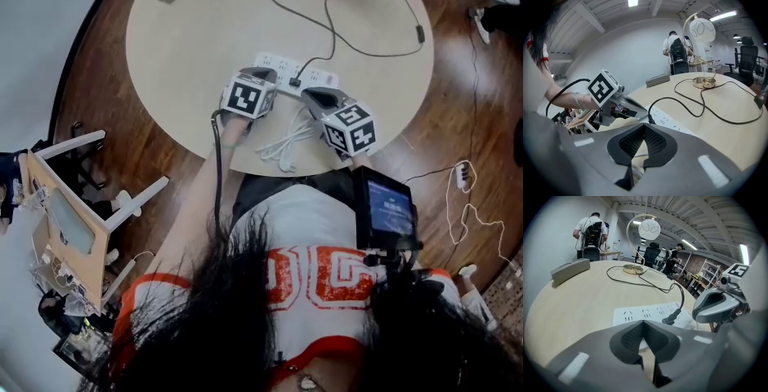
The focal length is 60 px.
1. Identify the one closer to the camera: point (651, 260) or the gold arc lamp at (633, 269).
The gold arc lamp at (633, 269).
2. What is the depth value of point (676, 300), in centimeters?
Roughly 22.6 cm.
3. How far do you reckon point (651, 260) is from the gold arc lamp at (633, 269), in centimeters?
Roughly 113.9 cm.
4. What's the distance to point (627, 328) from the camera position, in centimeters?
Roughly 7.0 cm.
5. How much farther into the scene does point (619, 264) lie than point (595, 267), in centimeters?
Roughly 16.4 cm.
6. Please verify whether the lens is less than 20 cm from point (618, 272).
No.
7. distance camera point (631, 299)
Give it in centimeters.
Roughly 17.4 cm.
